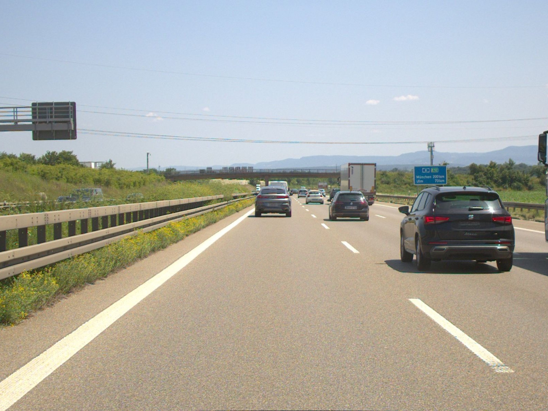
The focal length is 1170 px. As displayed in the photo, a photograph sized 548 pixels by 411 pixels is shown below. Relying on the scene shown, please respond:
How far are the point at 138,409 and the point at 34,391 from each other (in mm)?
1137

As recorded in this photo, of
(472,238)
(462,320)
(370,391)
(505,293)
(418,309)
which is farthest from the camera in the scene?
(472,238)

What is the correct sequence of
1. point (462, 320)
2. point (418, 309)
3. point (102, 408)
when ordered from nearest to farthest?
point (102, 408), point (462, 320), point (418, 309)

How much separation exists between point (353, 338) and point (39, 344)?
322 cm

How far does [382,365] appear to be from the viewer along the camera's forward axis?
1042 centimetres

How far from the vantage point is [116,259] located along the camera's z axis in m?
20.2

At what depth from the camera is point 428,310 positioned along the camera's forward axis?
1534 centimetres

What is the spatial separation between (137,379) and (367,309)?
252 inches

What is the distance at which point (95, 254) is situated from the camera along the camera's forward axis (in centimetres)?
1964

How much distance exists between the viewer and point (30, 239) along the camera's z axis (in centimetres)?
1676

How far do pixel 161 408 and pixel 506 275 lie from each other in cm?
1431

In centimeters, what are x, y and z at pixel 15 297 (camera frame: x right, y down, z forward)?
(-289, 102, 1316)

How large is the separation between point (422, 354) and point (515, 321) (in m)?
3.25

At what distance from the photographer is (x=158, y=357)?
35.9ft

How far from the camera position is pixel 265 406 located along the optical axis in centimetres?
851

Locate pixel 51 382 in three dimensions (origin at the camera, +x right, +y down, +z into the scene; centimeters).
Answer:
(-179, 141, 948)

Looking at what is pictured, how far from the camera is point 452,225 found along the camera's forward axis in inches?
785

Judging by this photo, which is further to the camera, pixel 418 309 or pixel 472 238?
pixel 472 238

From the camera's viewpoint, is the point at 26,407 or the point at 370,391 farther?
the point at 370,391

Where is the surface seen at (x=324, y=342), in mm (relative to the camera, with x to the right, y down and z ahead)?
(516, 1394, 12030)

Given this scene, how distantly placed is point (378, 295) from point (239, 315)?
356cm

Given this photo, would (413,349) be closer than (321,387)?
No

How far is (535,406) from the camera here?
8563 mm
